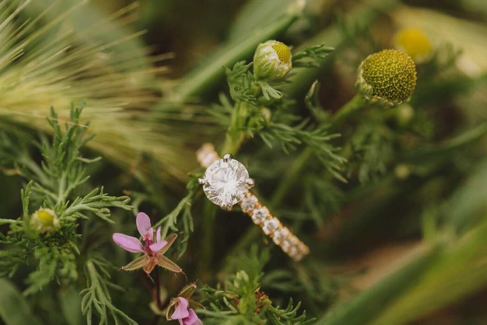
Could you estimate how far the yellow-green chamomile bud at pixel (387, 78) is from the camera? [cm] Tell me briefly. Roughly 6.5 centimetres.
Please tell me the depth of the engagement ring at pixel (236, 192) as seen from the camera. [cm] Tell me briefly. Depth: 6.7 centimetres.
Work out how far the gold ring band at pixel (259, 213) is from the camera's viewpoint. [cm] Tell me briefly. About 7.0 centimetres.
